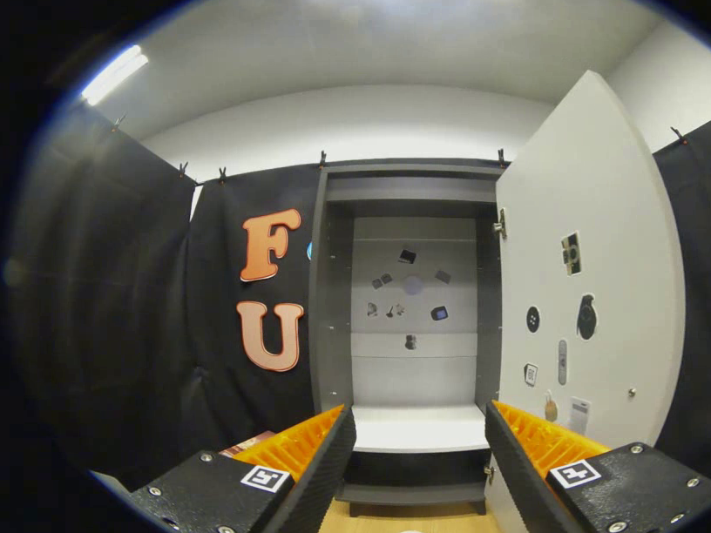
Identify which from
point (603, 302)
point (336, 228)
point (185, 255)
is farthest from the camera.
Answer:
point (185, 255)

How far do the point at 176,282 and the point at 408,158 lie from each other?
45.13 inches

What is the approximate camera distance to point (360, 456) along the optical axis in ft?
2.091

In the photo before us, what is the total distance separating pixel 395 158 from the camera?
1088mm

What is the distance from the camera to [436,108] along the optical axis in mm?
1540

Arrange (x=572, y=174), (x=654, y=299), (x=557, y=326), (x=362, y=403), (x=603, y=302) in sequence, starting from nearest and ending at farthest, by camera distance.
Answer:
(x=654, y=299) → (x=603, y=302) → (x=572, y=174) → (x=557, y=326) → (x=362, y=403)

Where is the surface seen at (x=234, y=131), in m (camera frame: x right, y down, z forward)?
(-0.903, -1.075, 1.654)

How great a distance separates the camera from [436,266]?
756 millimetres

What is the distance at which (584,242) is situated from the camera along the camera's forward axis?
207 mm

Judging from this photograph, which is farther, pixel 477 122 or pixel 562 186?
pixel 477 122

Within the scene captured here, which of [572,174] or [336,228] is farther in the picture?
[336,228]

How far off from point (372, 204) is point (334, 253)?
141 millimetres

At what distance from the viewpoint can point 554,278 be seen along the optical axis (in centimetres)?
26.5

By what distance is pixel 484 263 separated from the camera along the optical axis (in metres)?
0.649

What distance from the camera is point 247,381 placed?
101.1 centimetres

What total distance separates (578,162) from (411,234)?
23.29 inches

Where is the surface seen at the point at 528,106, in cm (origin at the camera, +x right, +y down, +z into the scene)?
(114.5, -140.8, 149.1)

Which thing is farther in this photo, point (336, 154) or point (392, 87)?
point (392, 87)

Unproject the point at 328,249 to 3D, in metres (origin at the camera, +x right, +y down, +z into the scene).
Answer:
(-0.053, -0.038, 0.561)

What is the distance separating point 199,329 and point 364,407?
0.805 m

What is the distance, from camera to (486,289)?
2.019 ft

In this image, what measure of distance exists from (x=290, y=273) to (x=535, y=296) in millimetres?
887

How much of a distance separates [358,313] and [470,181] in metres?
0.475
